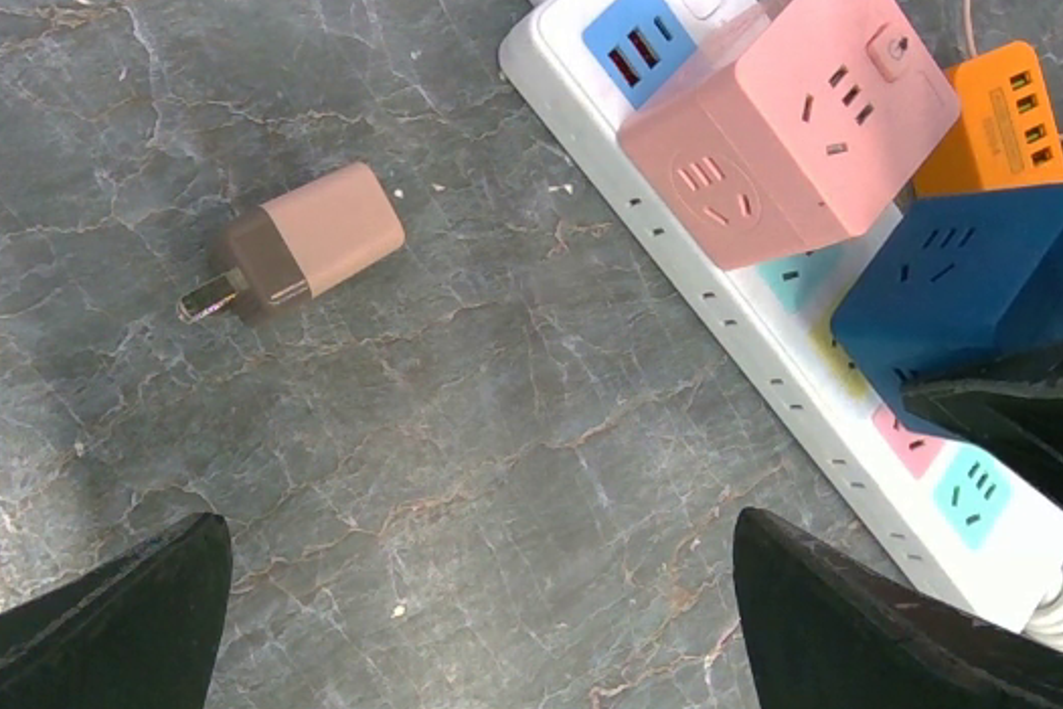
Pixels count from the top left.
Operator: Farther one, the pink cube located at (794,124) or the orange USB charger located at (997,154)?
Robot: The orange USB charger, I'd say.
